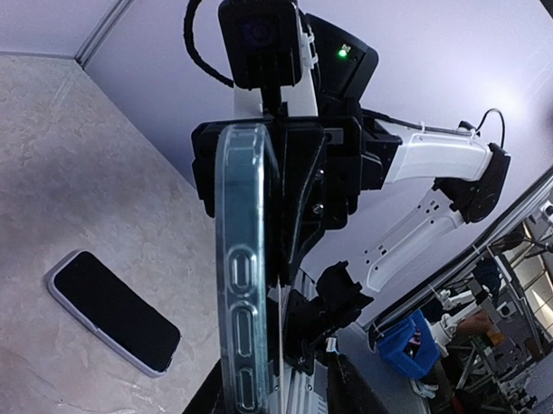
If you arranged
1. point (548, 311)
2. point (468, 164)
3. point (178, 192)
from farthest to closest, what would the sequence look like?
point (548, 311) → point (178, 192) → point (468, 164)

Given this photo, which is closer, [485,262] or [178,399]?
[178,399]

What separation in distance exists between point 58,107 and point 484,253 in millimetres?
948

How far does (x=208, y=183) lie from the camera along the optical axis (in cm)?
19.2

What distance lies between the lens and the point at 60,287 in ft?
0.82

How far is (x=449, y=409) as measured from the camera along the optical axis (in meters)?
2.22

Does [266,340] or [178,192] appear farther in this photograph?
[178,192]

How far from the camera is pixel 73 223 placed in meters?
0.33

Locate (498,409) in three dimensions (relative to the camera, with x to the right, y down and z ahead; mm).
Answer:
(2275, 2074, 2255)

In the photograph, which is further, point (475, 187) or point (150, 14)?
point (150, 14)

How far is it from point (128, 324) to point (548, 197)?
0.90 m

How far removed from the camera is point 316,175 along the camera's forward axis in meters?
0.16

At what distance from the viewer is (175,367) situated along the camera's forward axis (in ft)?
1.01

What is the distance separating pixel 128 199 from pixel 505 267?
0.76m

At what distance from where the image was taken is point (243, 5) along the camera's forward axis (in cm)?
12.1

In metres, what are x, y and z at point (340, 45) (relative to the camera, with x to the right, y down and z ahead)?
(0.049, -0.124, 0.221)

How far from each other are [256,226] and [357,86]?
213mm

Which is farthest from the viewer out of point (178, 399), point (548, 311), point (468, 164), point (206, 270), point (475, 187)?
point (548, 311)

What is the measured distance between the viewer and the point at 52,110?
0.42 meters

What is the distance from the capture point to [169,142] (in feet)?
2.30

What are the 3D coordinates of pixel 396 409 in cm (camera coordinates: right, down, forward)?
(26.8, 45.3, 57.9)

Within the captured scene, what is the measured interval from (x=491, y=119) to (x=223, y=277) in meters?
0.74

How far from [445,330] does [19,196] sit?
147.0cm
